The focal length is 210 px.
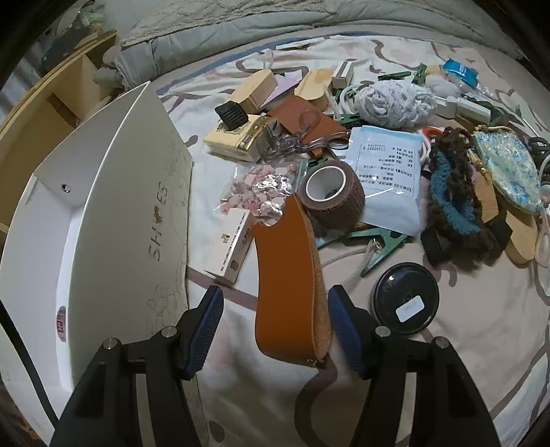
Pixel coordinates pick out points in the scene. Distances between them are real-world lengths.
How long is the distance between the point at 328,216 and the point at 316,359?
8.7 centimetres

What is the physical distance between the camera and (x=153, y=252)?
0.124 m

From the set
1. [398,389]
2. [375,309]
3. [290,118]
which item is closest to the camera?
[398,389]

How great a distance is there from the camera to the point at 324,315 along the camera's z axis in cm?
11.5

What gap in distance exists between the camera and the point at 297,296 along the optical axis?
0.373 feet

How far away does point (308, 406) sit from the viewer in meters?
0.102

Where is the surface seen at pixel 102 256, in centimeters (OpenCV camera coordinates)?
(-8.2, 1.4, 7.6)

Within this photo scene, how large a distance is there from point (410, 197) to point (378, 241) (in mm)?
40

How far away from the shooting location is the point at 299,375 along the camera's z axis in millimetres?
114

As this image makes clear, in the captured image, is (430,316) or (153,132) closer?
(430,316)

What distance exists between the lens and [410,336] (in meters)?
0.107

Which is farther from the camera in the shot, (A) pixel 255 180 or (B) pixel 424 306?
(A) pixel 255 180

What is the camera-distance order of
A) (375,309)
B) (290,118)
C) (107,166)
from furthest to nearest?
(290,118), (375,309), (107,166)

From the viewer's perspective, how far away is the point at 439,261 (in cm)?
11.8

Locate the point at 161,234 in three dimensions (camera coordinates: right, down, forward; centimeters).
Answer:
(-8.2, 0.7, 13.8)

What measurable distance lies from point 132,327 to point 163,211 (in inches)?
3.58

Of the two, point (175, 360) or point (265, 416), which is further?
point (265, 416)

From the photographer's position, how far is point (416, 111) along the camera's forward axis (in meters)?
0.144

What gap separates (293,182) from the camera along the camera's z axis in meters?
0.169

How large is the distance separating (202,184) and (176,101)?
8.69 inches

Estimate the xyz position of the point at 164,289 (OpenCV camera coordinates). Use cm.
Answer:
(-7.5, 4.4, 12.6)

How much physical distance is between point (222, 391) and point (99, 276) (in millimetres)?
118

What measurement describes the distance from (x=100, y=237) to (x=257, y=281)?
0.108 meters
